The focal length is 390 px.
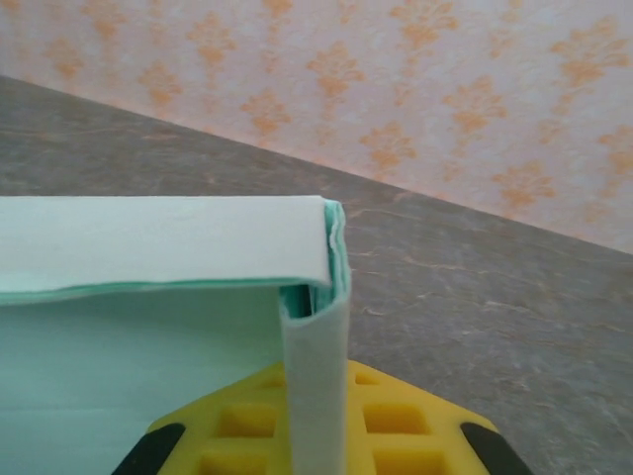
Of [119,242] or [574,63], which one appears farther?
[574,63]

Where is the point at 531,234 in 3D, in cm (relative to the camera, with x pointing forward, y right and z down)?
(38.4, 21.1, 0.0)

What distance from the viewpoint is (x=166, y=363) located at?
4.80 inches

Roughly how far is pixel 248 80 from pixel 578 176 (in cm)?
35.1

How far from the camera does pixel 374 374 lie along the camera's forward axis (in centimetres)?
8.1

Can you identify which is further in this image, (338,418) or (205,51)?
(205,51)

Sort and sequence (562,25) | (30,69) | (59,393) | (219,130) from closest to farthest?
1. (59,393)
2. (562,25)
3. (219,130)
4. (30,69)

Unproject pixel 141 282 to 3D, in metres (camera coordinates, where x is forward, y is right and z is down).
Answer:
(0.056, -0.026, 0.007)

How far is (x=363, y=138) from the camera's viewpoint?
1.364 ft

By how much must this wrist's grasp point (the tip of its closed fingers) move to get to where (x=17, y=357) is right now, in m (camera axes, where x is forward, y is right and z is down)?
(0.026, -0.095, 0.003)

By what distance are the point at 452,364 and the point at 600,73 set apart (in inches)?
11.14

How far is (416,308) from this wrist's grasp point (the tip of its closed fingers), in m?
0.184

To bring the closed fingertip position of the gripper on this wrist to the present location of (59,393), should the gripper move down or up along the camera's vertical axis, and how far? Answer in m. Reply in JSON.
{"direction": "down", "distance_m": 0.018}

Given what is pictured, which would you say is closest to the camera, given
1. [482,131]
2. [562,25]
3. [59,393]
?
[59,393]

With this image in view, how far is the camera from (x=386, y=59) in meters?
0.372

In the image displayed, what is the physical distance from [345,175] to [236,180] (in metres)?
0.119

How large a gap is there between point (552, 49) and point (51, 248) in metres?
0.393

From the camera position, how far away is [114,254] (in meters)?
0.060

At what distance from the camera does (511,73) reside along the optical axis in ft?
1.131

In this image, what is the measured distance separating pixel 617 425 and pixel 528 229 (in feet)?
0.703

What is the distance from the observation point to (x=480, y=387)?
0.719 feet

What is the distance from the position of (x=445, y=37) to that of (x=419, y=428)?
0.364 meters

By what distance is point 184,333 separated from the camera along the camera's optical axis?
4.55 inches

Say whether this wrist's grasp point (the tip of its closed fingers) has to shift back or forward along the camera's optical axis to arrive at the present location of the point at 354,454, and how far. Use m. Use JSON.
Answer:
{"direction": "back", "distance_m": 0.039}

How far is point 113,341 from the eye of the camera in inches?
4.67

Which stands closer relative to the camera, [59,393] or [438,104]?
[59,393]

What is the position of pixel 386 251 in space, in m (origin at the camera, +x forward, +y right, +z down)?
(0.315, 0.053, 0.014)
